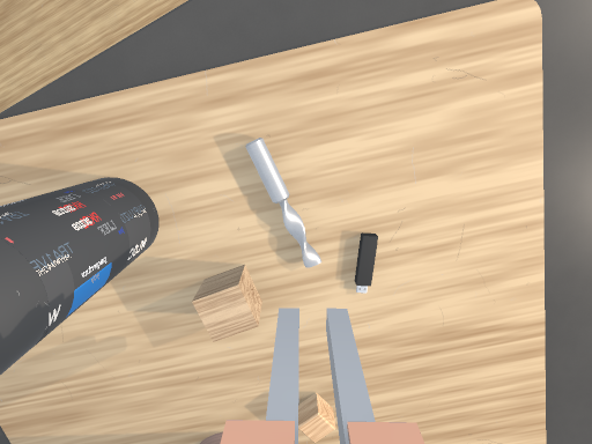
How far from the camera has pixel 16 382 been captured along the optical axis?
27.3 centimetres

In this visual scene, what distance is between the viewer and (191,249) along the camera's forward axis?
0.798ft

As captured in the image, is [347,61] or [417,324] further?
[417,324]

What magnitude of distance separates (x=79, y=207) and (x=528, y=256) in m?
0.297

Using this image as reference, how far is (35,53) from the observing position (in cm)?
94.9

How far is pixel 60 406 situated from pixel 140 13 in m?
1.007

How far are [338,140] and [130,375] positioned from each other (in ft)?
0.819

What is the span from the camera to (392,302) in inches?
10.16

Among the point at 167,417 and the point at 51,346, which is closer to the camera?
the point at 51,346

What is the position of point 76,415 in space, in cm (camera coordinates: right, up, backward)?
(-18.7, -16.6, -28.4)

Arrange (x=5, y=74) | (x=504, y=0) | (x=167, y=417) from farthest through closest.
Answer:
(x=5, y=74), (x=167, y=417), (x=504, y=0)

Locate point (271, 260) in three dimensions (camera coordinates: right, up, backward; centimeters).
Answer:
(-1.8, -2.9, -24.7)

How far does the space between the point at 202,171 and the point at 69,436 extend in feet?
0.874

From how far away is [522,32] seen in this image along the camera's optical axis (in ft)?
0.679

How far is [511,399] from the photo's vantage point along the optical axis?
0.939 ft

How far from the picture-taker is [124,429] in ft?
0.948

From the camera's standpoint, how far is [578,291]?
0.855ft
